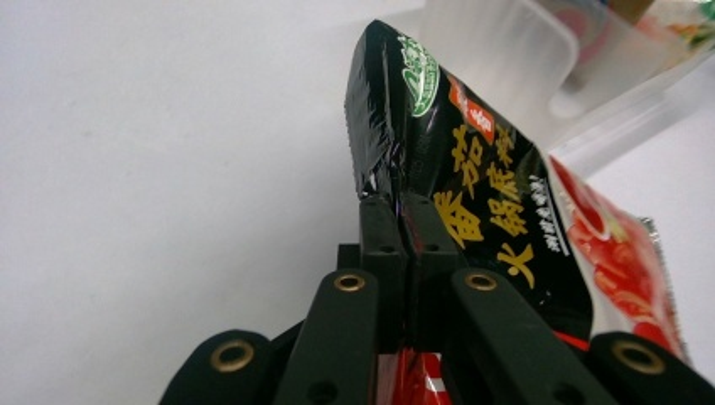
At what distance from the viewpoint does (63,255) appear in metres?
0.180

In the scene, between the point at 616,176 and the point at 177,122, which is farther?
the point at 616,176

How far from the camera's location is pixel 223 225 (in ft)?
0.661

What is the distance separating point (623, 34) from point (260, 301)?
291 mm

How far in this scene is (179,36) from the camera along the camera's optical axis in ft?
0.878

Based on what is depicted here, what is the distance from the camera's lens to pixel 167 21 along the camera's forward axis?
27.4 cm

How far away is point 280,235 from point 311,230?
0.056 ft

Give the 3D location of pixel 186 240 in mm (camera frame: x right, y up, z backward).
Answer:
(-91, -20, -194)

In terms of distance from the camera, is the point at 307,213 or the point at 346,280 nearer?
the point at 346,280

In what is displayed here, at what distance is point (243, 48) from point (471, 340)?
10.75 inches

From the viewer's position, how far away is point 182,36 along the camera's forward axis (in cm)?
26.8

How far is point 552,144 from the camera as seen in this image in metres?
0.256

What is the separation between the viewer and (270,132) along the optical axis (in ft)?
0.779

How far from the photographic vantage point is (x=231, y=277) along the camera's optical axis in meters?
0.188

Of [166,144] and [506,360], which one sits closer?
[506,360]

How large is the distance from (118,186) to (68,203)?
25 millimetres

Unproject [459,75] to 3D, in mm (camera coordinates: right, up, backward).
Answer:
(69, 88, -250)

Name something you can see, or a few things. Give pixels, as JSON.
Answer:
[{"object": "packet", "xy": [471, 203]}]
